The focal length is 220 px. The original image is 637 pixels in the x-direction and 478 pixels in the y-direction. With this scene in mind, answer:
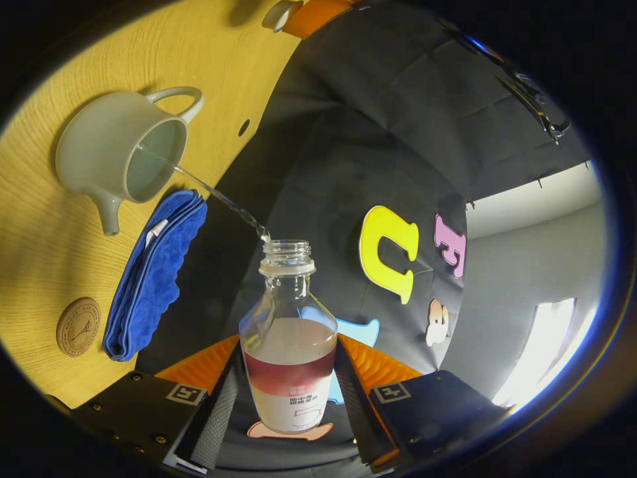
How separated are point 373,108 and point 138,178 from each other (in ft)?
2.859

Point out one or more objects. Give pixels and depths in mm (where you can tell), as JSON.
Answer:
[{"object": "tilted water bottle", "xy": [287, 345]}, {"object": "open teapot", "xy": [117, 162], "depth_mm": 62}]

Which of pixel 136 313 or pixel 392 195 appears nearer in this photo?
pixel 136 313

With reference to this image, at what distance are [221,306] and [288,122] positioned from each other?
640mm

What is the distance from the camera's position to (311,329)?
3.96 inches

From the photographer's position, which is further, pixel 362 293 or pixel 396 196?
pixel 396 196

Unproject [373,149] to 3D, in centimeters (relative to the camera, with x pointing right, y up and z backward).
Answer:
(22.0, 38.3, -72.8)

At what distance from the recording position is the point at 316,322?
104mm

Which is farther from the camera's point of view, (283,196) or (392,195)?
(392,195)

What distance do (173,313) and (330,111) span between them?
2.747ft

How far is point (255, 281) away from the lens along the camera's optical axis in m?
0.480

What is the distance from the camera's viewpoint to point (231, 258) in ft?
1.555

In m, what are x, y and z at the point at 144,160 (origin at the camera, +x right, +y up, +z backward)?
(-0.109, 0.059, -0.095)

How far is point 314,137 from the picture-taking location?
63.3 centimetres

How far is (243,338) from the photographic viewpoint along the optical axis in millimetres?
102

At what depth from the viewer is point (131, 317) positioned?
0.185m

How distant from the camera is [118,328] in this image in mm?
171

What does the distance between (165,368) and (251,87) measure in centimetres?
77.6
